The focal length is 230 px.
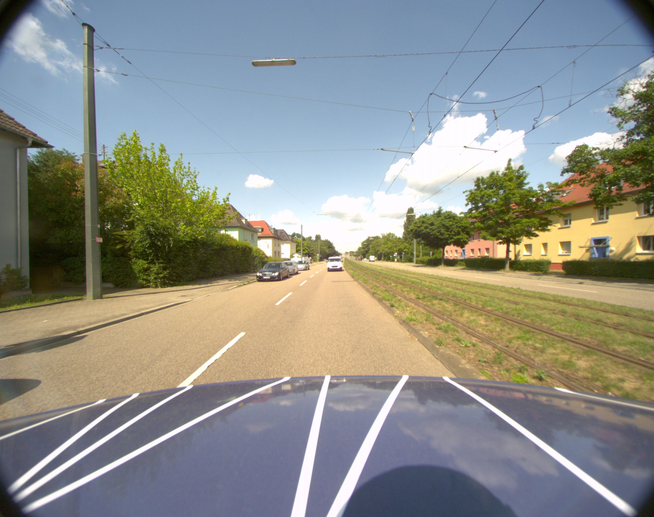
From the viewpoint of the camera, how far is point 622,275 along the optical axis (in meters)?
15.9

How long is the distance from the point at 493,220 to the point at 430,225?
43.6ft

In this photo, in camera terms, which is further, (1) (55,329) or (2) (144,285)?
(2) (144,285)

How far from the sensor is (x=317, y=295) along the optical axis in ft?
34.1

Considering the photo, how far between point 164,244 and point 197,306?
6.00 m

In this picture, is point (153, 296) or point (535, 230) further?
point (535, 230)

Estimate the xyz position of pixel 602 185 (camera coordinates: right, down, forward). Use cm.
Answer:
(1715, -475, 1439)

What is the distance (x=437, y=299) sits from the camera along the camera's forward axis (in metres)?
8.89

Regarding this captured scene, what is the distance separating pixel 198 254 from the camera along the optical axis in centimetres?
1619

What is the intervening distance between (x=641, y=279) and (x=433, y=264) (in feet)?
111

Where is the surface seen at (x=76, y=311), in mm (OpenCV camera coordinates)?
(-8401, 1678, 7650)

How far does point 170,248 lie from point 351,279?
40.7 ft

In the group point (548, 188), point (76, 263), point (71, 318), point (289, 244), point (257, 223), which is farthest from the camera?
point (289, 244)

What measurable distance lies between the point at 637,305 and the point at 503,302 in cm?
512

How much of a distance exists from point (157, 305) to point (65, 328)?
299 cm

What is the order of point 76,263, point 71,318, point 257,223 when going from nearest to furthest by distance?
point 71,318, point 76,263, point 257,223

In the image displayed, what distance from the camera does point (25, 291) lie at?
9.91 m

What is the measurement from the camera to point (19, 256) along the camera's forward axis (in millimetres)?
9579

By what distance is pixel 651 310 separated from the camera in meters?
7.59

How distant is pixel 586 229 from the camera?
71.7 ft

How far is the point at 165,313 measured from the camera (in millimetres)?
7881

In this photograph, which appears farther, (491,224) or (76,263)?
(491,224)

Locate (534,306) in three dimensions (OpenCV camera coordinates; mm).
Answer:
(6704, 1471, 7480)
